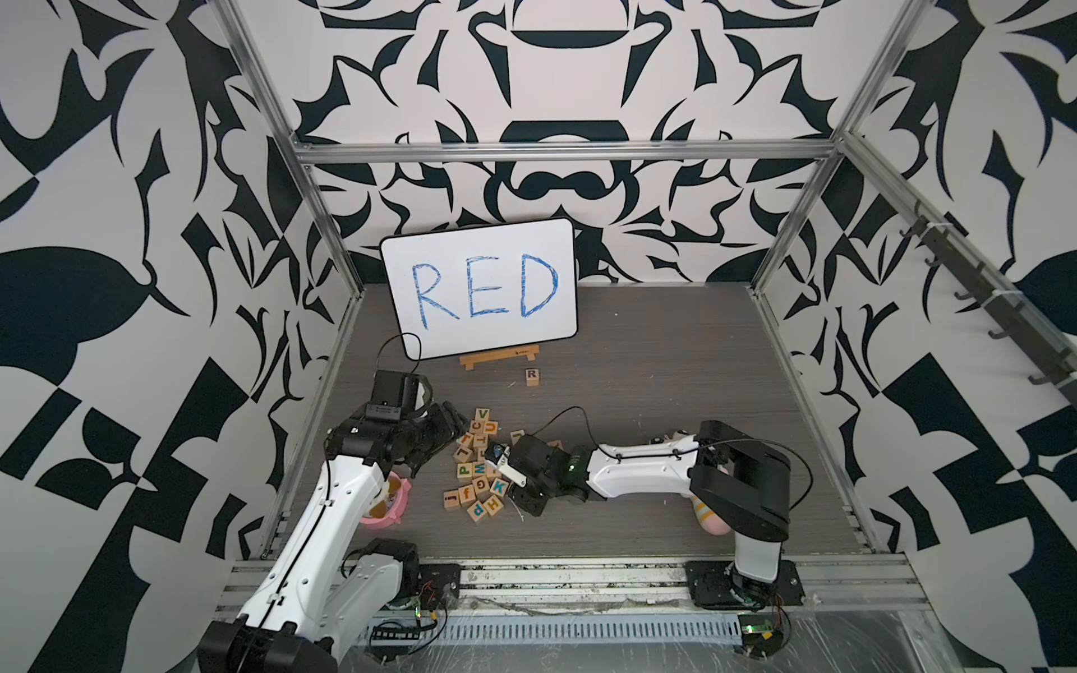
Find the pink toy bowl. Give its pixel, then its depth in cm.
(387, 507), 80.0 cm
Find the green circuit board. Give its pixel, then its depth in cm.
(755, 630), 72.3 cm
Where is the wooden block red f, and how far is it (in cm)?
(466, 493), 83.6 cm
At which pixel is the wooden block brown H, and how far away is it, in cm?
(492, 505), 81.9 cm
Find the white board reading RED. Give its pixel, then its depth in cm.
(470, 290), 95.3 cm
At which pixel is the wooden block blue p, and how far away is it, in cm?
(476, 511), 81.6 cm
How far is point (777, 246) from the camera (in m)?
1.151
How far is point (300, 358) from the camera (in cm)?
100.5
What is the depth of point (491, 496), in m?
0.834
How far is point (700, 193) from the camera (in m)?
1.049
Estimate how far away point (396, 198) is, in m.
1.049
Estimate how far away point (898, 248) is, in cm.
79.9
